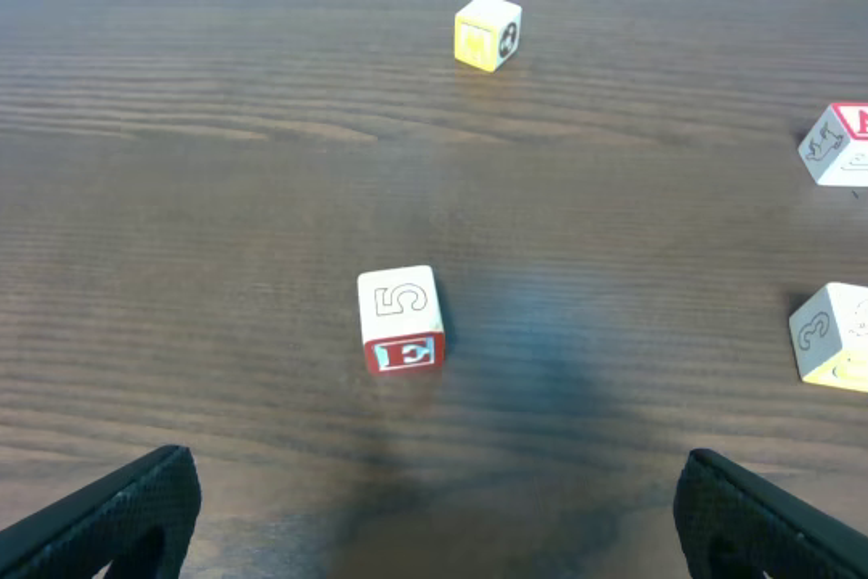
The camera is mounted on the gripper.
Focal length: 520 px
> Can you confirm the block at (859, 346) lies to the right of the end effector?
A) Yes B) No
A
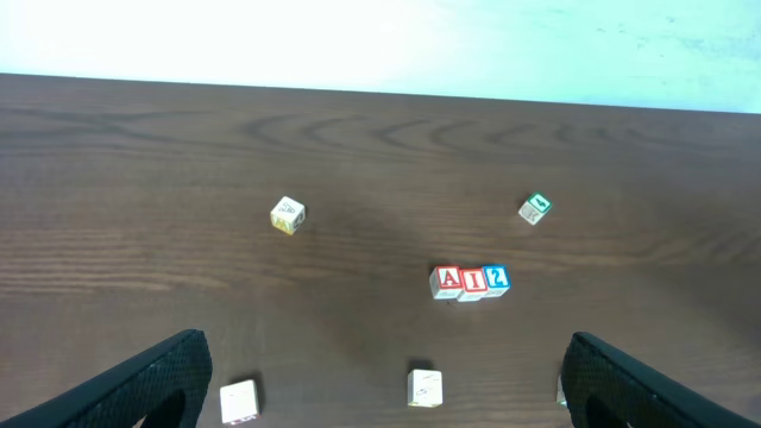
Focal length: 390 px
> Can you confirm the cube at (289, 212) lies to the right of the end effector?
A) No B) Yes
A
